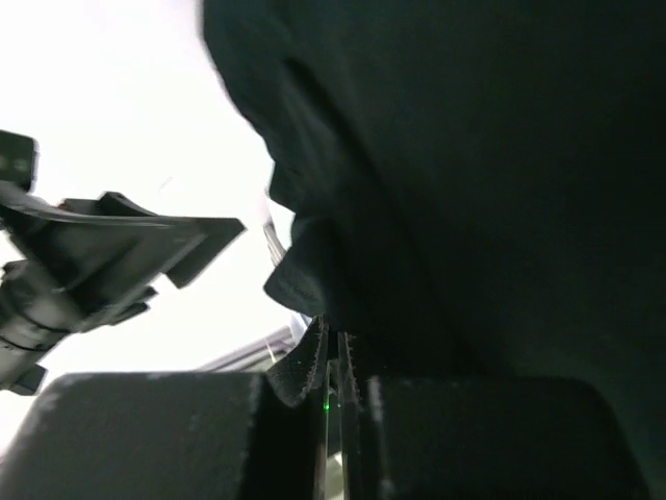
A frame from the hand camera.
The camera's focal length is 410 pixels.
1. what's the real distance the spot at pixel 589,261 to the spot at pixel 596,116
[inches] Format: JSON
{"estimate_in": 1.3}
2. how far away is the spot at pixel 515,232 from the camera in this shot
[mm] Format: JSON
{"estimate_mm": 113}
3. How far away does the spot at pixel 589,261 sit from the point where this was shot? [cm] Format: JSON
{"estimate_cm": 9.7}
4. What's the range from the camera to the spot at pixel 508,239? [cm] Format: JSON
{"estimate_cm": 11.7}
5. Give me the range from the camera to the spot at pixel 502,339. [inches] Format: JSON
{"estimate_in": 5.1}
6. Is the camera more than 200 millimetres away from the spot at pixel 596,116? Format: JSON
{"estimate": false}
